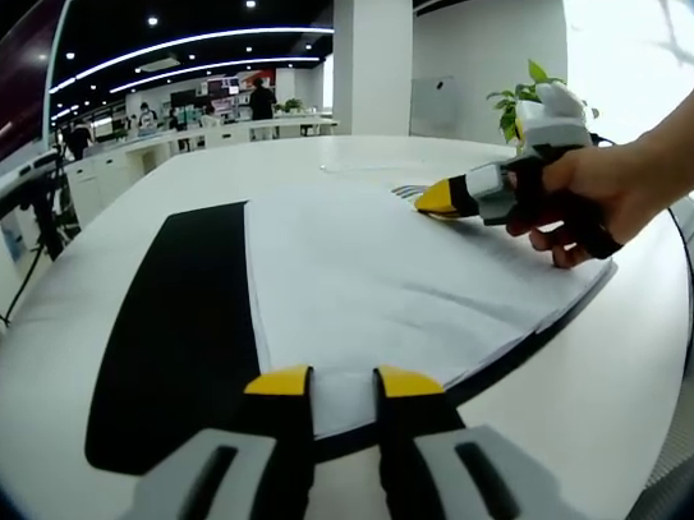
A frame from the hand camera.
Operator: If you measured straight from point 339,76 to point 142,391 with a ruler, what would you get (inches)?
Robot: 126.2in
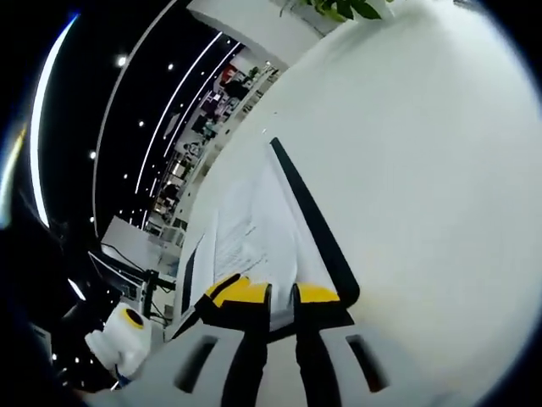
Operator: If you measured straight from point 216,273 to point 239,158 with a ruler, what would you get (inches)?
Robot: 13.9in
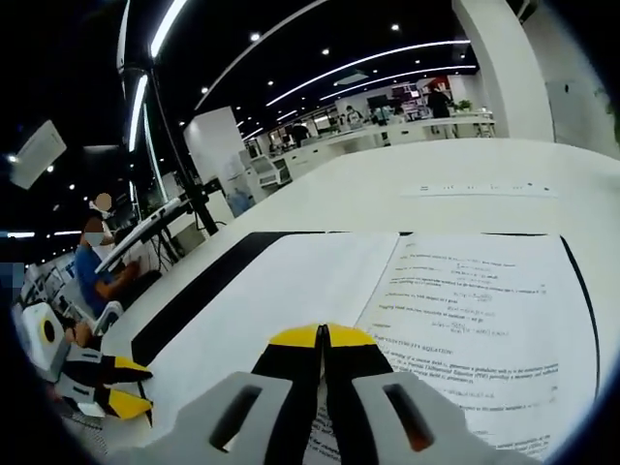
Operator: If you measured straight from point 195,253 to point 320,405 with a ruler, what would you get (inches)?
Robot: 17.9in
